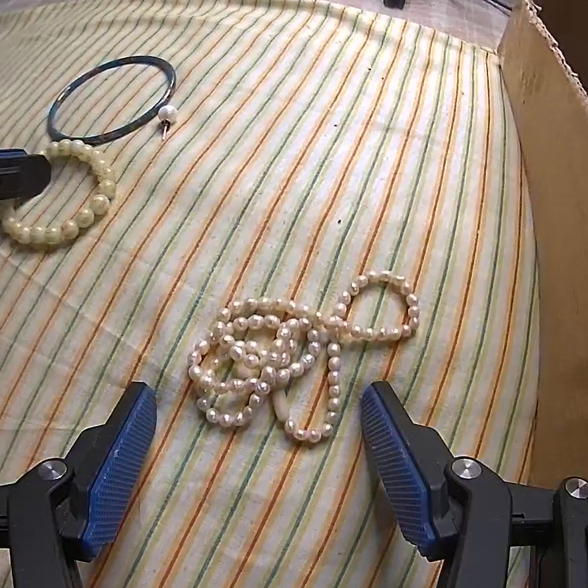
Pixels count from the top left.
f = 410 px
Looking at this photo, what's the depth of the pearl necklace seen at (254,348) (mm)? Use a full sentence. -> The pearl necklace seen at (254,348) sits 121 millimetres from the camera.
